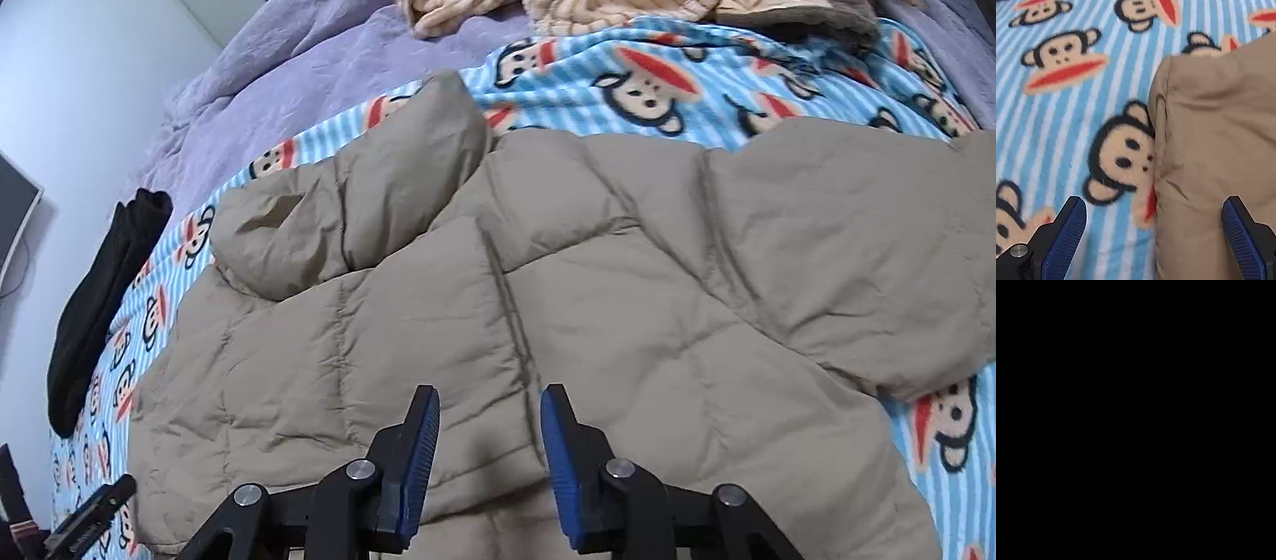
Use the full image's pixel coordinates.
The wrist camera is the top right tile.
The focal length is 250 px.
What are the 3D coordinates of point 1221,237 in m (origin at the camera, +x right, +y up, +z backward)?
(0.045, -0.052, -0.121)

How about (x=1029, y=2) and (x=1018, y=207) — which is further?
(x=1029, y=2)

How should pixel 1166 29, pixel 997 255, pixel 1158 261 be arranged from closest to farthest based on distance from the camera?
1. pixel 1158 261
2. pixel 997 255
3. pixel 1166 29

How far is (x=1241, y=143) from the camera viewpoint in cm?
14.2

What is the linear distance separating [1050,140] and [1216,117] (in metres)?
0.12

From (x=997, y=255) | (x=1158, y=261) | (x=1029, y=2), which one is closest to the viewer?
(x=1158, y=261)

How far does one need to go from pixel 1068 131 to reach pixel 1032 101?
0.146ft

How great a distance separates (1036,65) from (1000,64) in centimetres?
4.3

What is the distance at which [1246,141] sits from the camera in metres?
0.14

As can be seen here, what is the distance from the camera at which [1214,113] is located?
150 mm

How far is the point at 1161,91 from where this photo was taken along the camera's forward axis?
6.31 inches

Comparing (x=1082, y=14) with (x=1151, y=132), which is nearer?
(x=1151, y=132)

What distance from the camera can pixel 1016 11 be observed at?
0.860 feet

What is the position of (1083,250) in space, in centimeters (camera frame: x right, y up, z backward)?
(-3.4, -6.9, -14.6)

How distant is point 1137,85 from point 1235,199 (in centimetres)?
12.4

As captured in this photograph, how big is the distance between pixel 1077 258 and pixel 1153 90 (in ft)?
0.39

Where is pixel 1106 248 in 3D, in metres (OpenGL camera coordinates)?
(-0.019, -0.067, -0.147)

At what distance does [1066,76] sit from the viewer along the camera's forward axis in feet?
0.66

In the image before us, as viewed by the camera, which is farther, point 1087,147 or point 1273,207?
point 1087,147

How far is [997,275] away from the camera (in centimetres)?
6.3

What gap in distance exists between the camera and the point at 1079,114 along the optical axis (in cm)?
18.6

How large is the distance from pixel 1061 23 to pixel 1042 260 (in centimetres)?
23.7

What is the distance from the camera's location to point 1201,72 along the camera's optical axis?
6.43 inches
